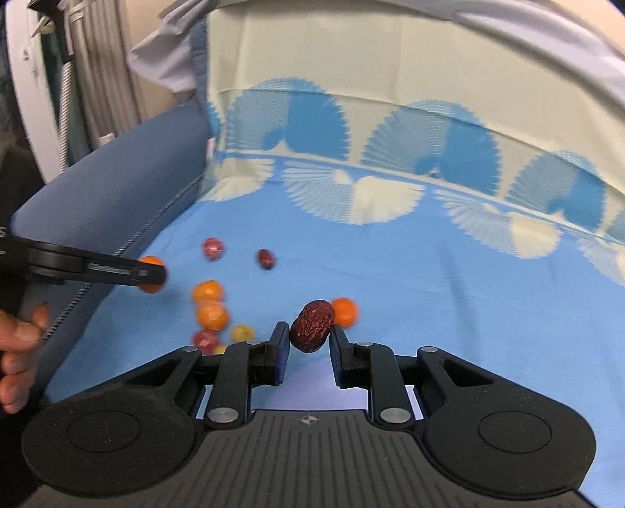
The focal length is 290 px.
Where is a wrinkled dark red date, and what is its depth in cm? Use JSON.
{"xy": [311, 327], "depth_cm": 13.9}
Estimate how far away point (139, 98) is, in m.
0.781
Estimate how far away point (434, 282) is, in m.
0.370
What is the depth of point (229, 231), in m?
0.473
